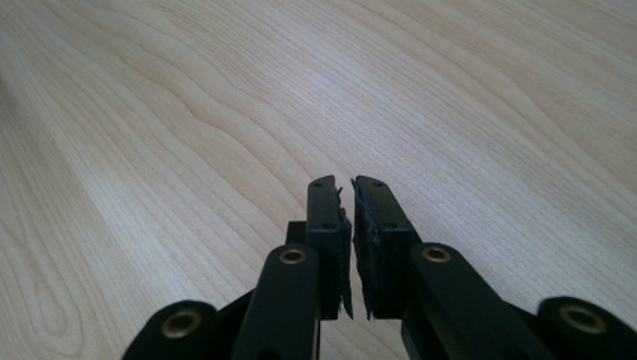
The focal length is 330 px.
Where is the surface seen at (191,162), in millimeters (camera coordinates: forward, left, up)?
(170, 66, 9)

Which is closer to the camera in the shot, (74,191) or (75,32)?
(74,191)

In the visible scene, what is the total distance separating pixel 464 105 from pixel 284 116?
9.2cm

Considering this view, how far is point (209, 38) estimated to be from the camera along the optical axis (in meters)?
0.202

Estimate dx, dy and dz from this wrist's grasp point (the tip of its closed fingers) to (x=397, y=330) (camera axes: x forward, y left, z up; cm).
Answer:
(1.8, -2.3, -5.4)

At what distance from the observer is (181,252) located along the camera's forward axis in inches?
6.02

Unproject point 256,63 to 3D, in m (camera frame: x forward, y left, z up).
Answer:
(0.190, 0.036, 0.068)

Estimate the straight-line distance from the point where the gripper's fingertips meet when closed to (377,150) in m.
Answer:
0.056

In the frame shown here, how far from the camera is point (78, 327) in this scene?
0.146 metres

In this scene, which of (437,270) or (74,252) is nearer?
(437,270)

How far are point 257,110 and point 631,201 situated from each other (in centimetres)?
17.7

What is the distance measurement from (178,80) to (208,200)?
8.1 centimetres

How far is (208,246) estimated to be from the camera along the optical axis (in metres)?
0.153

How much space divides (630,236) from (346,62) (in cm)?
15.2

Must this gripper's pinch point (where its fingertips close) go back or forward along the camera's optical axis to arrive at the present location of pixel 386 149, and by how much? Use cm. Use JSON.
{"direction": "forward", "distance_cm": 4.8}

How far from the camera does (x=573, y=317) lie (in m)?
0.055

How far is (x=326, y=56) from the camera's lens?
18.6cm

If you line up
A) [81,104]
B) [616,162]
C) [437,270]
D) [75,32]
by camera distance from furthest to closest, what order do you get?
1. [75,32]
2. [81,104]
3. [616,162]
4. [437,270]

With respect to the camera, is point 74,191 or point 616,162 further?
point 74,191

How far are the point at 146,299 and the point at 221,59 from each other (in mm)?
136

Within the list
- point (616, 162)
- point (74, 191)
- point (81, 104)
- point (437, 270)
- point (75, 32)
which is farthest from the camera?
point (75, 32)

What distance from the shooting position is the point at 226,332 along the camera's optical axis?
59mm

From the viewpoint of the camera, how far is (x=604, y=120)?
0.500ft

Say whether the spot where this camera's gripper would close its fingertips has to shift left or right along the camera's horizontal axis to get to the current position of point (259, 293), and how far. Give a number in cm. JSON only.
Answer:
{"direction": "left", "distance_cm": 1.9}

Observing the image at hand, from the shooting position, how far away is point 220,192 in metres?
0.162

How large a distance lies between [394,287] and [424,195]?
0.083 metres

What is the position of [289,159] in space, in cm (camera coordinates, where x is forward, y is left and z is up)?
(16.4, 1.4, 1.0)
